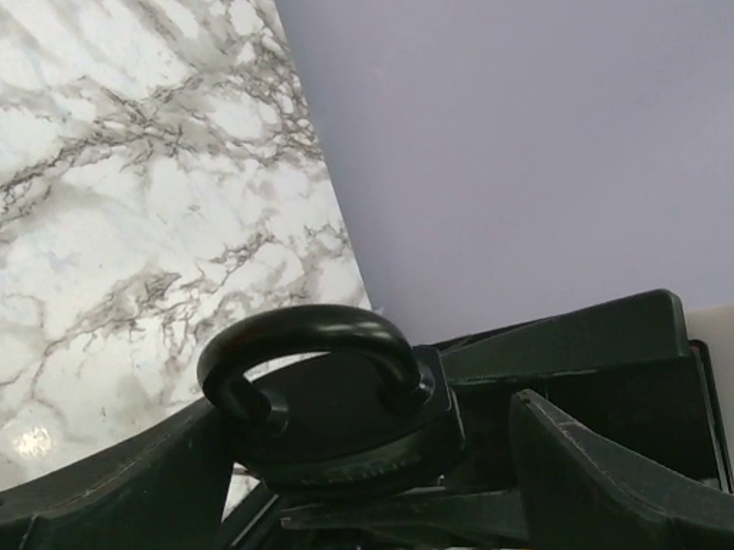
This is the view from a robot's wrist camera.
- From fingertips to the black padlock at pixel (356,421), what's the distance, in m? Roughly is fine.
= 0.02
